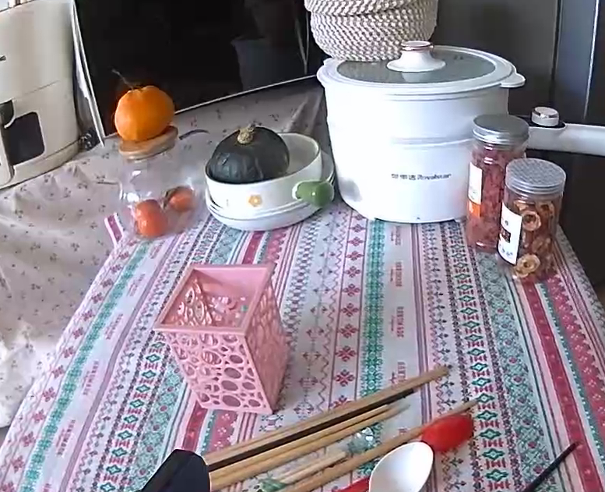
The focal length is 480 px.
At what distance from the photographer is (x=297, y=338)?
442 millimetres

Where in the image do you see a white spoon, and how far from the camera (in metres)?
(399, 476), 0.297 metres

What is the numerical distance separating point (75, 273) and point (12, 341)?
0.168 meters

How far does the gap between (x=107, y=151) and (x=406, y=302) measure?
0.550 m

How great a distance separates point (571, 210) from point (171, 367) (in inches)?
23.97

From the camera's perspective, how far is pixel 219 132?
0.784m

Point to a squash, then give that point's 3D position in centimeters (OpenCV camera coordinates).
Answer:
(247,156), at (-6.8, -10.7, 57.0)

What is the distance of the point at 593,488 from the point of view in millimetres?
251

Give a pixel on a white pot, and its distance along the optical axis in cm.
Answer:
(416, 142), 48.4 cm

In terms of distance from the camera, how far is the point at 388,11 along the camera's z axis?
503 millimetres

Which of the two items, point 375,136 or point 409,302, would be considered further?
point 375,136

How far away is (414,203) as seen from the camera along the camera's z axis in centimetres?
53.0

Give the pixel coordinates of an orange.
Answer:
[143,115]

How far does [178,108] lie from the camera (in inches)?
27.83

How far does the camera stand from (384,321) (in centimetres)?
44.0

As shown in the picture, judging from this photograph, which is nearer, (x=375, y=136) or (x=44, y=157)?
(x=375, y=136)

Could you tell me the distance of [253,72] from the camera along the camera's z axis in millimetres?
726

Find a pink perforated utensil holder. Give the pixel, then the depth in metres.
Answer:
(226,341), 0.330 metres

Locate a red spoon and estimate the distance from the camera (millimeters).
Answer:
[451, 433], 319 millimeters

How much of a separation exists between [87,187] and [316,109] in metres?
0.408

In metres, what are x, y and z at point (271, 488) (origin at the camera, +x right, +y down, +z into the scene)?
(-0.028, 0.169, 0.311)

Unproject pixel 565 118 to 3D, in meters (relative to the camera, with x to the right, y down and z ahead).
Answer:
(0.368, -0.198, 0.605)

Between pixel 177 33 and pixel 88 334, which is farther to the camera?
pixel 177 33
